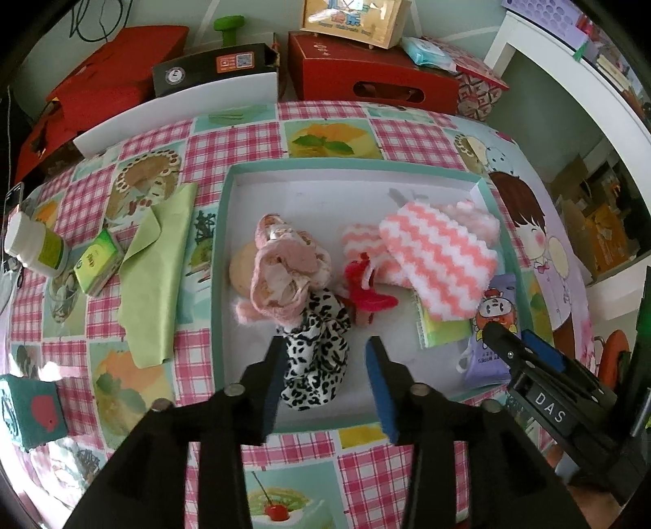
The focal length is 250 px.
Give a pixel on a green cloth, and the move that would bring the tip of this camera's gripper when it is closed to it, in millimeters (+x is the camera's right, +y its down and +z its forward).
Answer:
(155,276), offset (-160, -38, 67)

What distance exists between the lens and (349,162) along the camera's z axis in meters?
0.228

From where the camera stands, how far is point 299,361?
0.150 m

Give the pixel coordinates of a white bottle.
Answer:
(36,244)

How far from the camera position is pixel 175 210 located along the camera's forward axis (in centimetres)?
21.7

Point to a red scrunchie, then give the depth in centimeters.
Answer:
(366, 293), 18.1 centimeters

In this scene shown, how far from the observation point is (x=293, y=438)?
169 mm

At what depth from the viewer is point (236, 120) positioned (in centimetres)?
26.9

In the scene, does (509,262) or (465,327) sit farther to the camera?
(509,262)

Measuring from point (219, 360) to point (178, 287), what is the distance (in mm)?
82

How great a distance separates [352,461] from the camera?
0.165m

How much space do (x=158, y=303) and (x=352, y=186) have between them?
0.724ft

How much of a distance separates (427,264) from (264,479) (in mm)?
216

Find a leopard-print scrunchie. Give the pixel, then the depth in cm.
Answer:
[315,366], 16.3 cm

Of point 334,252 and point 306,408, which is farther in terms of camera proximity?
point 334,252

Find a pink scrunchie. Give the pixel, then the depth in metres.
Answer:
(284, 276), 0.158 metres

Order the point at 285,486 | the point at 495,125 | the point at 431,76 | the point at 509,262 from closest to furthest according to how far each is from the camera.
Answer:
the point at 285,486
the point at 509,262
the point at 431,76
the point at 495,125

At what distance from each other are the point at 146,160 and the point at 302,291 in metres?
0.287

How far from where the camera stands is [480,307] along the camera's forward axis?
0.609ft

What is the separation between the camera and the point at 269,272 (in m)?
0.147

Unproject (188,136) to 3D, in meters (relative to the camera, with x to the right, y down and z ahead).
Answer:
(-0.180, -0.188, 0.254)

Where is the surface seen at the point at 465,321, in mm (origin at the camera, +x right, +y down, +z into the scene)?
(119, 35, 186)

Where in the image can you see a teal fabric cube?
[32, 410]
